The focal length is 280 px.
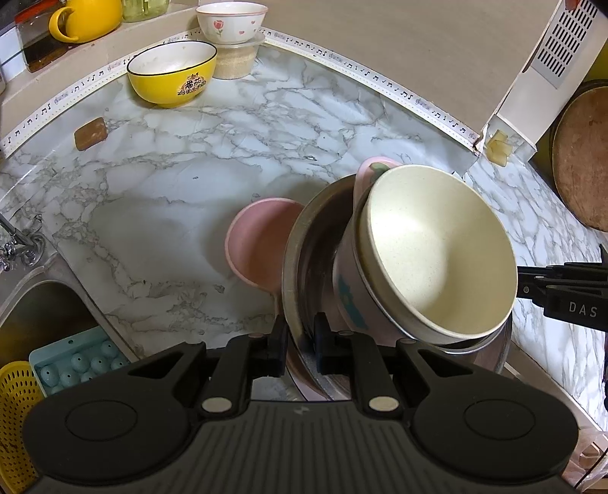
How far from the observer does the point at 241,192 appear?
295 mm

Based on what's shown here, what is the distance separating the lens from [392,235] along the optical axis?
0.602 ft

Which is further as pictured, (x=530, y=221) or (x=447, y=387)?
(x=530, y=221)

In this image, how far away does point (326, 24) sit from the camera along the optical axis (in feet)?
1.097

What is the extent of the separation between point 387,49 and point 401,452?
0.442 metres

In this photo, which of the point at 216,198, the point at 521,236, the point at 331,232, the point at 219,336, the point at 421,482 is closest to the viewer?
the point at 421,482

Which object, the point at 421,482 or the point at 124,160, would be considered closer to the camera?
the point at 421,482

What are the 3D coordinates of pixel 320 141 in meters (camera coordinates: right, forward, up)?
(0.027, 0.357, 0.149)

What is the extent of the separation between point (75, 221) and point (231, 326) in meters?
0.217

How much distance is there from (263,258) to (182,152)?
0.196 m

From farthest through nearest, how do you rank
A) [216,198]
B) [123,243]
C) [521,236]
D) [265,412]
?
[521,236] > [216,198] > [123,243] > [265,412]

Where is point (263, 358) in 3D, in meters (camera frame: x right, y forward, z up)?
(-0.013, 0.095, -0.037)

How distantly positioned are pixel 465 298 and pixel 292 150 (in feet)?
0.862

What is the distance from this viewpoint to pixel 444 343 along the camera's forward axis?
0.424ft

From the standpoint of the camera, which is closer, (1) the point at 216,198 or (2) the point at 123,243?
(2) the point at 123,243

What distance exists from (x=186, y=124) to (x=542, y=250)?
591 mm

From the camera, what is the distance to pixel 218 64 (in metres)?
0.375

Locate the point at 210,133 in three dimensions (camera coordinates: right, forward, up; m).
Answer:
(-0.117, 0.334, 0.156)

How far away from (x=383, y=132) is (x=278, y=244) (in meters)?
0.288

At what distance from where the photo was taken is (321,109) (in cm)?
39.9

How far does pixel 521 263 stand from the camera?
33.0 cm

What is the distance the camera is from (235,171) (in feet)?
1.011

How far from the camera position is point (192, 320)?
22.6cm
